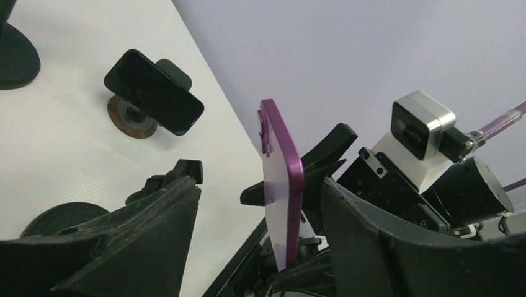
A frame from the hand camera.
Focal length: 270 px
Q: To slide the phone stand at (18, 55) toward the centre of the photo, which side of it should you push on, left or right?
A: left
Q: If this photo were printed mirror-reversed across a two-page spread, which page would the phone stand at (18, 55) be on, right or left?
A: right
